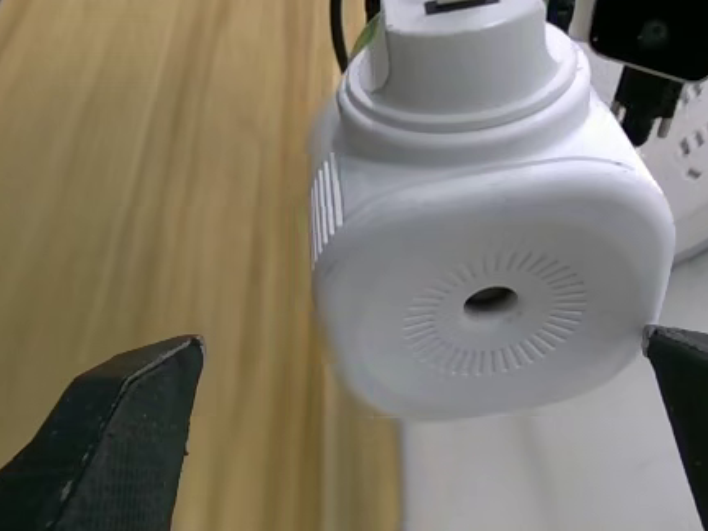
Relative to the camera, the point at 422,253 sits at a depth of 0.094 metres.
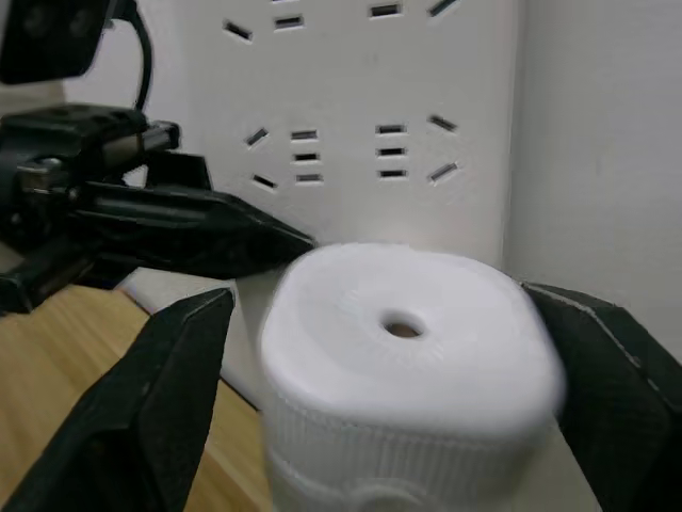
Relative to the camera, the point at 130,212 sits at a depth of 0.123 metres.
